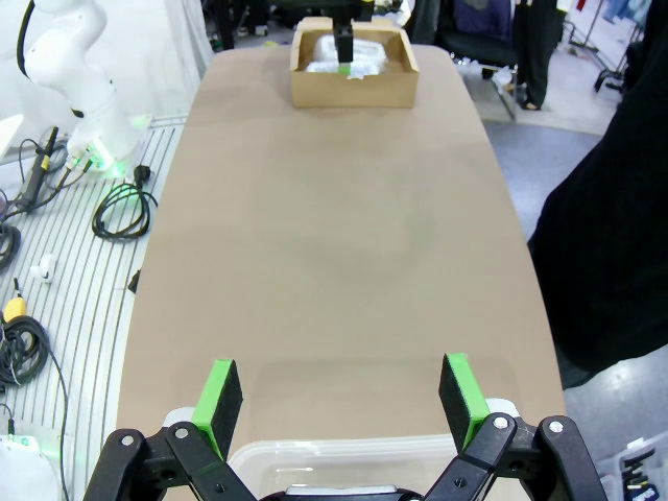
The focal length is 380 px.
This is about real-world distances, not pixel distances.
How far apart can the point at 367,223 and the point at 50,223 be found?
30.20 inches

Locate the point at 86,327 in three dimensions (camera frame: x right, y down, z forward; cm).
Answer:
(-47.9, 13.1, 61.8)

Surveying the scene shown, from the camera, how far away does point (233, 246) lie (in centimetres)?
54.8

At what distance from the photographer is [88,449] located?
1.643 ft

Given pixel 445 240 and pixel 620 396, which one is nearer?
pixel 445 240

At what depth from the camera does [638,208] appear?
40.4cm

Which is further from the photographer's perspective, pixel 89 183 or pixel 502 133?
pixel 502 133

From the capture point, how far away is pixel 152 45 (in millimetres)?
1518

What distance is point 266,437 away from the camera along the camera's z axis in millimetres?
412

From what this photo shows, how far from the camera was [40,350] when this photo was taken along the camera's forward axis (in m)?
0.567

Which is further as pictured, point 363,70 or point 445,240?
point 363,70

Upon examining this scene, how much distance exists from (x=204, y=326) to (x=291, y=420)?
17.2 centimetres

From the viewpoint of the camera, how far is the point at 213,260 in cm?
53.7

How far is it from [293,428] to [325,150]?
0.454 m

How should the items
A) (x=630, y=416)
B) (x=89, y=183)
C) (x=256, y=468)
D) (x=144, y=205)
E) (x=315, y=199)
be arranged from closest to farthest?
(x=256, y=468)
(x=315, y=199)
(x=144, y=205)
(x=89, y=183)
(x=630, y=416)

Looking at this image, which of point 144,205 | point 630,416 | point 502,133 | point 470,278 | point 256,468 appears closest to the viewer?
point 256,468

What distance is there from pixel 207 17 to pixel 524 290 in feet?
9.391

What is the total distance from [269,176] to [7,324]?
63.2 cm

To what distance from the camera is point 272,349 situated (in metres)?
0.471

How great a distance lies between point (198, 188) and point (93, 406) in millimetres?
434

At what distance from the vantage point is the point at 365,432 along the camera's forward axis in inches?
16.35

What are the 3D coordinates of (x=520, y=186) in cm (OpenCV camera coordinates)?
(97.5, -38.3, 180.8)

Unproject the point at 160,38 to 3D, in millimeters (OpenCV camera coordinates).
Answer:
(-846, -1075, 1491)
